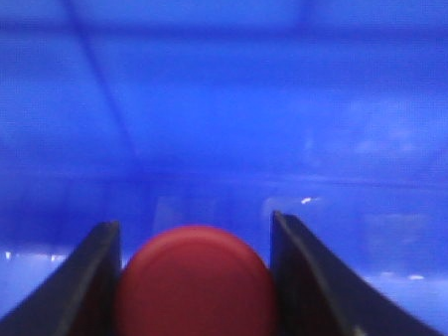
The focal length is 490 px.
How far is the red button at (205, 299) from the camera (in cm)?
10.2
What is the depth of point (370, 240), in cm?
22.6
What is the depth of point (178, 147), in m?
0.205
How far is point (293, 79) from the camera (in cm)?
15.5
